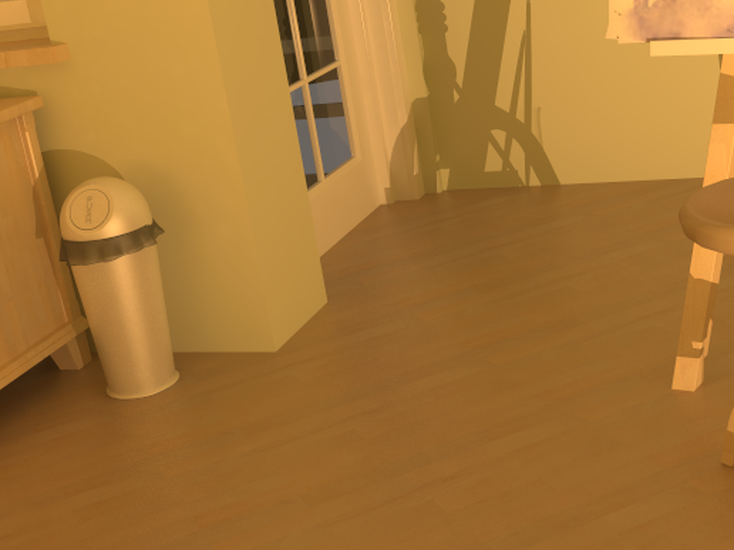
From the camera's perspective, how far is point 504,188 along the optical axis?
437 centimetres

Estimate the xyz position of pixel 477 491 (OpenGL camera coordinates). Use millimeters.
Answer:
(211, -411, -2413)

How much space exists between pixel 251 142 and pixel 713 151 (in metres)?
1.18

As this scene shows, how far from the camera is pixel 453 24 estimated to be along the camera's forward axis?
13.9ft

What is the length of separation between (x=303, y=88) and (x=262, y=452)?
4.99 feet

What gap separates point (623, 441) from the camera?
2499 millimetres

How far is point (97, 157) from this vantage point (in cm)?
324

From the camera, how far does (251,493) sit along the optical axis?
256cm

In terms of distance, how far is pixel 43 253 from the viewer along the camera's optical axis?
10.7ft

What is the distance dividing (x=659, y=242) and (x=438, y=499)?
146 cm

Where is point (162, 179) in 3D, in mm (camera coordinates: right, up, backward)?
(-513, 241, -3196)

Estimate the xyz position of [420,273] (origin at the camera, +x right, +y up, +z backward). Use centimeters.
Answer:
(16, 0, -365)

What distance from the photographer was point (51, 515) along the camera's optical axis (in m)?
2.61

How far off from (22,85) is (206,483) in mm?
1233

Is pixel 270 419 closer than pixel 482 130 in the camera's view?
Yes

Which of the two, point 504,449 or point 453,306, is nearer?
point 504,449

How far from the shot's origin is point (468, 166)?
440 centimetres

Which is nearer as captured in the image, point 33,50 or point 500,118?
point 33,50

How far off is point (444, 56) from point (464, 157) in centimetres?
36

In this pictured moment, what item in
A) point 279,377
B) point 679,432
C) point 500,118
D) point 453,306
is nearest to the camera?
point 679,432

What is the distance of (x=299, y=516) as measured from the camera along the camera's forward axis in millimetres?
2436

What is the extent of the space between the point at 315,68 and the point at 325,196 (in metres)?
0.41

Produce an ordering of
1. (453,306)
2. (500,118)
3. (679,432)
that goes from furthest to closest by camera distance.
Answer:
(500,118) > (453,306) > (679,432)
